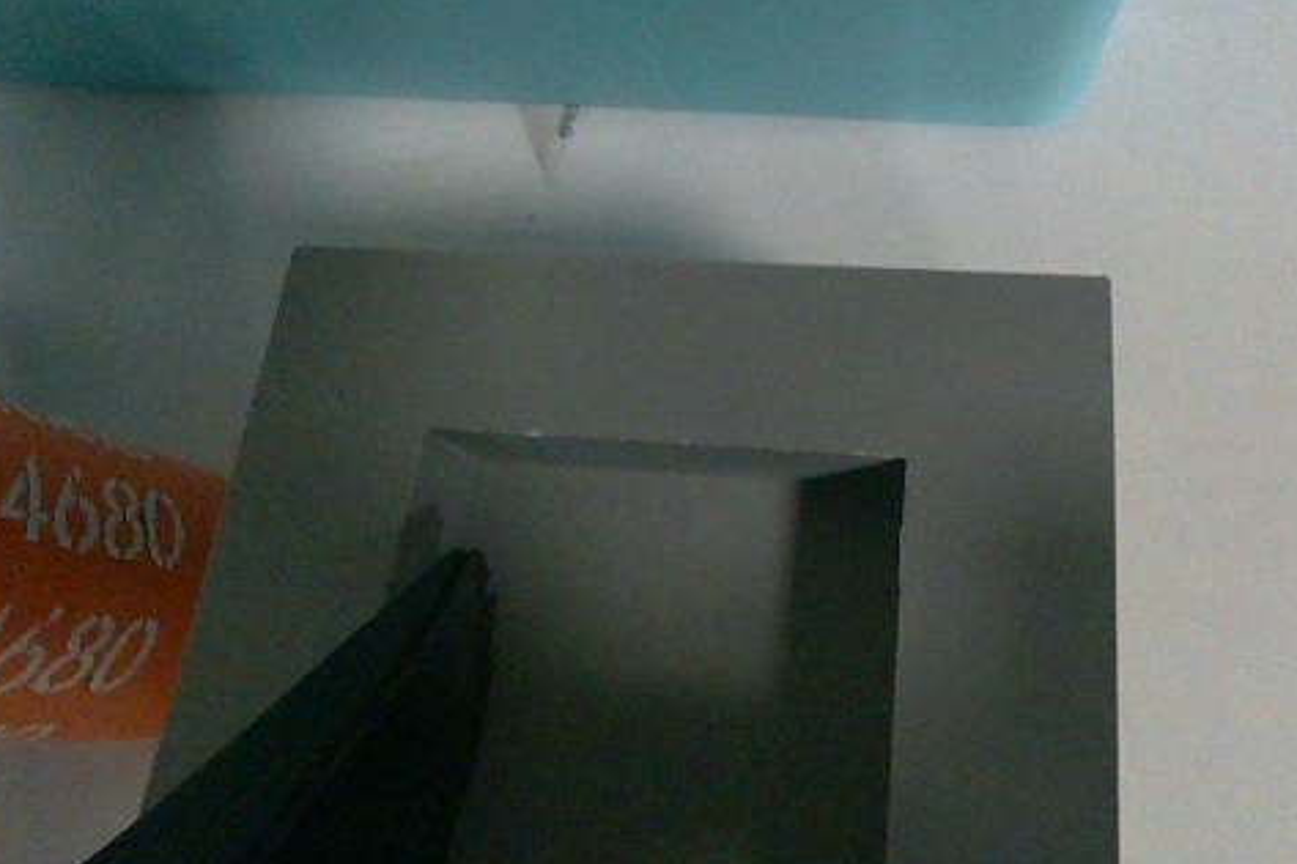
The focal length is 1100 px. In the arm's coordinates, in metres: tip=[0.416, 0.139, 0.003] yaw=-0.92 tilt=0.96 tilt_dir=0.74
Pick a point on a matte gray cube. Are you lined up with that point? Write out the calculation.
Matte gray cube: pixel (994, 407)
Where the gripper would land if it went straight down: (883, 562)
Gap right in the picture ≈ 0.012 m
Gap up in the picture ≈ 0.015 m
Picture right, in the arm's axes = (cos(yaw), sin(yaw)) = (cos(-0.92), sin(-0.92)) = (0.606, -0.796)
Picture up, in the arm's axes = (-sin(yaw), cos(yaw)) = (0.796, 0.606)
Move = gap right × picture right + gap up × picture up = 0.012 × (0.606, -0.796) + 0.015 × (0.796, 0.606) = (0.019, 0.000) m
Target = tip + move = (0.416, 0.139) + (0.019, 0.000) = (0.435, 0.139) m
Distance to move = √(0.019² + 0.000²) = 0.019 m
Lined up (within 0.02 m)? 0.019 < 0.02, so yes
